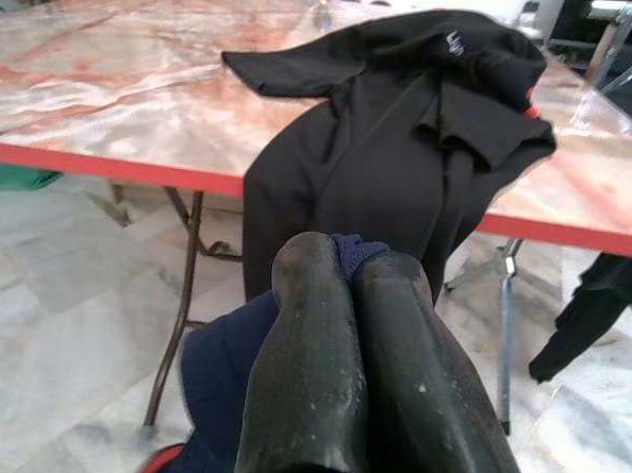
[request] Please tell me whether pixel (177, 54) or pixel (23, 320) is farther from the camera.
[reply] pixel (23, 320)
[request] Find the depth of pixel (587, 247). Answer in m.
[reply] 0.296
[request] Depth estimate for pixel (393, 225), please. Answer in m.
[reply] 0.275
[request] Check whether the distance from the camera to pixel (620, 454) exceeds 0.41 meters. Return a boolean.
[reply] true
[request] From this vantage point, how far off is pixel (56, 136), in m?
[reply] 0.331
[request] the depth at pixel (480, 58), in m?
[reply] 0.409
